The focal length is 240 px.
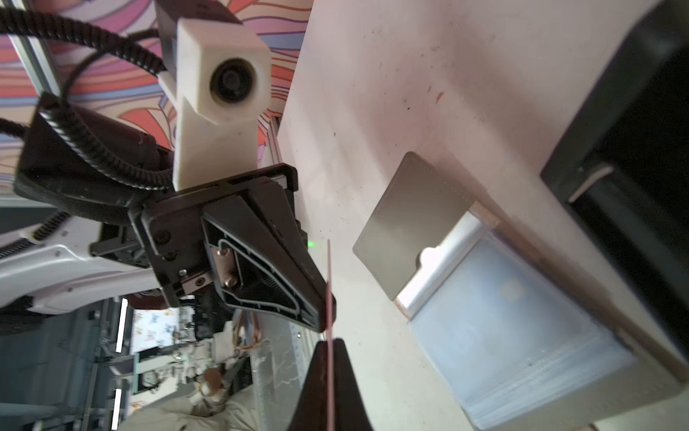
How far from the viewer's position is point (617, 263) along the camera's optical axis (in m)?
0.083

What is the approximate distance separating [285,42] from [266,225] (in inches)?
18.04

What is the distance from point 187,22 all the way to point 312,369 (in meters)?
0.124

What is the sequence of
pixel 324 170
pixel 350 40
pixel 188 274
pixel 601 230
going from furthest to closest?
1. pixel 324 170
2. pixel 350 40
3. pixel 188 274
4. pixel 601 230

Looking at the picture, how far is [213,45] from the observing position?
8.9 centimetres

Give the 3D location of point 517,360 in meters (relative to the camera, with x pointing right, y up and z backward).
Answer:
(0.101, -0.074, -0.131)

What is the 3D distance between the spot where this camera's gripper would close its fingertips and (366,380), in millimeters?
207

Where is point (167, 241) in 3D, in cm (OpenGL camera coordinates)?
(-8.5, -1.2, -12.4)

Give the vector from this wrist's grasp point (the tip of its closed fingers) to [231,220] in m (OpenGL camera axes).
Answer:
(-0.051, 0.048, -0.029)

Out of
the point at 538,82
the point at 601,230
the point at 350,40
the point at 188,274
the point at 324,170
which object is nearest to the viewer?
the point at 601,230

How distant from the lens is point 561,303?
116 millimetres

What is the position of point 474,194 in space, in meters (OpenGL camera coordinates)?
(0.093, 0.013, -0.158)

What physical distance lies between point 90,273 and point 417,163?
328 mm

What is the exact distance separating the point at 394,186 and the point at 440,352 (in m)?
0.122

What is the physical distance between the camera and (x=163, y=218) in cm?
11.7

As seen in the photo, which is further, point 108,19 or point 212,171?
point 108,19

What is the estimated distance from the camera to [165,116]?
501 millimetres

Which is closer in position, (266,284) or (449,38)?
(266,284)

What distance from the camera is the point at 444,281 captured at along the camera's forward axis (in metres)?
0.166

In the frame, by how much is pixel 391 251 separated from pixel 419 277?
3.8cm

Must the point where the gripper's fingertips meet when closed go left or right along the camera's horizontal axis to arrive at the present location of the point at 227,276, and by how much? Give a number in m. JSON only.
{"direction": "left", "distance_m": 0.062}

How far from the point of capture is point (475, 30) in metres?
0.155

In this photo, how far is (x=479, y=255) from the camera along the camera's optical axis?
0.144 m

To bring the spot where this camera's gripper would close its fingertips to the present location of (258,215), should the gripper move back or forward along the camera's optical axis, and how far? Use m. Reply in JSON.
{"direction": "forward", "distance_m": 0.039}

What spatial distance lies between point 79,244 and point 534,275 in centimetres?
35.8

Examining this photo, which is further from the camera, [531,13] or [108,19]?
[108,19]

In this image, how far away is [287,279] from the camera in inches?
4.34
